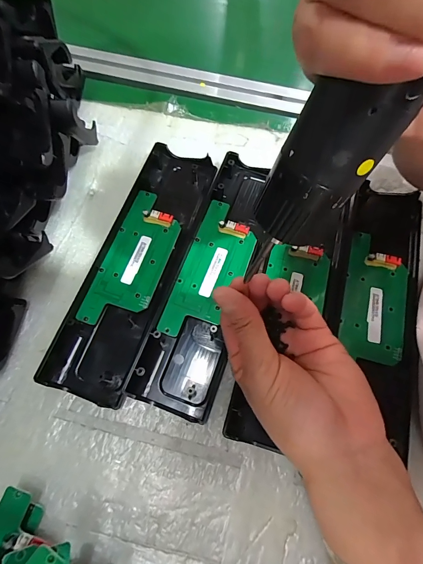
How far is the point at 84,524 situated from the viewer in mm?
224

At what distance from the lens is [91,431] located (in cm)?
24.6

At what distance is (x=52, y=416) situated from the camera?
250mm

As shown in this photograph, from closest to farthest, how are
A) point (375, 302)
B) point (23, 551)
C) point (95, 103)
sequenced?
point (23, 551) < point (375, 302) < point (95, 103)

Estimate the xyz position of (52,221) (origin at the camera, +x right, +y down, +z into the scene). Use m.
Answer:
(-0.159, -0.061, 0.315)

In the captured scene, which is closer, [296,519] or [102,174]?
[296,519]

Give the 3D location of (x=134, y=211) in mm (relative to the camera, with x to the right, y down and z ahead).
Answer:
(-75, -68, 306)

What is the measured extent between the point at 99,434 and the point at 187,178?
0.816ft

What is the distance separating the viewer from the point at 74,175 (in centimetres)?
33.7

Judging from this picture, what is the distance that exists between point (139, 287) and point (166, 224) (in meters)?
0.07

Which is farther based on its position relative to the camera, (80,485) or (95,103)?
(95,103)

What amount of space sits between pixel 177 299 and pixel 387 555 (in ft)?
0.67

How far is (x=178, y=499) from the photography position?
228 millimetres

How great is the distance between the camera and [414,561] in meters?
0.15

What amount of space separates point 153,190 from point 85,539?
0.957ft

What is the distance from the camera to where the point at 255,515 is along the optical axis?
0.23 metres

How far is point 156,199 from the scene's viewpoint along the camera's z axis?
0.32m

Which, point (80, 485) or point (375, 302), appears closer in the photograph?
point (80, 485)

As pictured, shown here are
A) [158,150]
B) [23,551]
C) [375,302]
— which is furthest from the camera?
[158,150]

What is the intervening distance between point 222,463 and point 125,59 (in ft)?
1.55

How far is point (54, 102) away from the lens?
0.27 metres

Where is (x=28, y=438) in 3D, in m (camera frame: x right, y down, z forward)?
(-0.141, 0.120, 0.243)

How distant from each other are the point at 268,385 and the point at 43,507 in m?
0.20
